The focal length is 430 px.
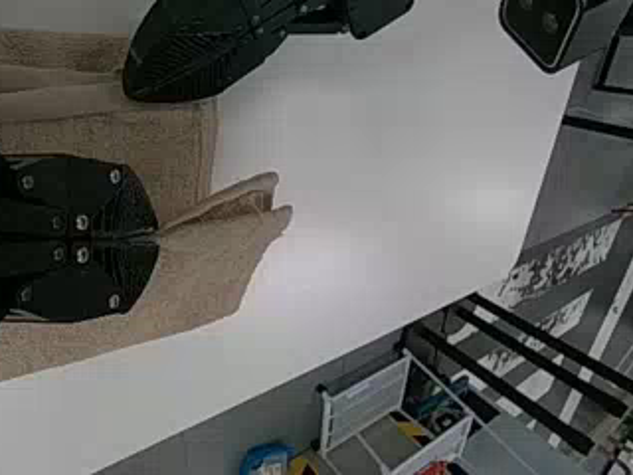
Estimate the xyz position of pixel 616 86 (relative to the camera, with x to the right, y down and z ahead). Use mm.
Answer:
(1620, -821, 2362)

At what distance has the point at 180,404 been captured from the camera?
0.426 metres

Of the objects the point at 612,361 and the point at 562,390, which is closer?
the point at 562,390

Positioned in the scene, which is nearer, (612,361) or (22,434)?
(22,434)

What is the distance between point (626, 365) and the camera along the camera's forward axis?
6804 millimetres

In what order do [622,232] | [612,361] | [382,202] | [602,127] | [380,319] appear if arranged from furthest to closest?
[612,361]
[622,232]
[602,127]
[380,319]
[382,202]

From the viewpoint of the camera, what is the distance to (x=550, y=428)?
1.837 m

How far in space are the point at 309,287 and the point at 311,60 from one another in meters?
0.233

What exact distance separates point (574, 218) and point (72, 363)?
3391mm

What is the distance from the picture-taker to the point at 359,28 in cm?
25.5

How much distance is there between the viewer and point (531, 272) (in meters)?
2.986

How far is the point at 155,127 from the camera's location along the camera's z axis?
0.926 feet

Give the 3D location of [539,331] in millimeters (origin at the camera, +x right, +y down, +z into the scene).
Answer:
(979, 414, 1921)

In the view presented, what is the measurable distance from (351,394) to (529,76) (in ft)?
5.823

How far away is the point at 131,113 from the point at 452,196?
41.9 centimetres

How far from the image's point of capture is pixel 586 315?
431.3 centimetres

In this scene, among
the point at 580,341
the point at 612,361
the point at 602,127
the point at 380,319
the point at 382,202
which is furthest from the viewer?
the point at 612,361

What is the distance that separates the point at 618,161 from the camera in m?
3.106

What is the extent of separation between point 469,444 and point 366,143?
2275 millimetres

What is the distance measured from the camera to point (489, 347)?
3.052 meters

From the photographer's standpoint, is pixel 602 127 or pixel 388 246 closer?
pixel 388 246

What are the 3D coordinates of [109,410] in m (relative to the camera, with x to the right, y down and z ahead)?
(-0.186, 0.155, 0.377)

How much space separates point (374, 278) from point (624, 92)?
254.0 centimetres
